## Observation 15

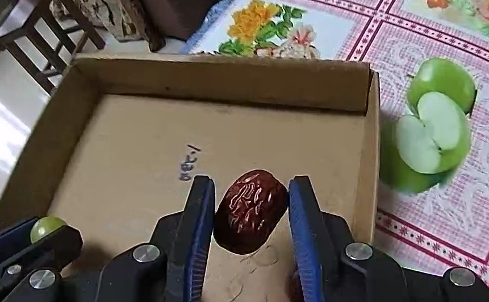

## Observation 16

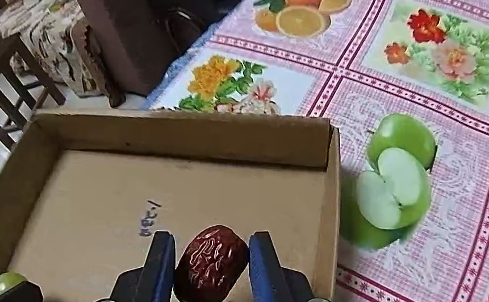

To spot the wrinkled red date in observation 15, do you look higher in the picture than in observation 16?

yes

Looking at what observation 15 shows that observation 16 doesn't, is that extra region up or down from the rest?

down

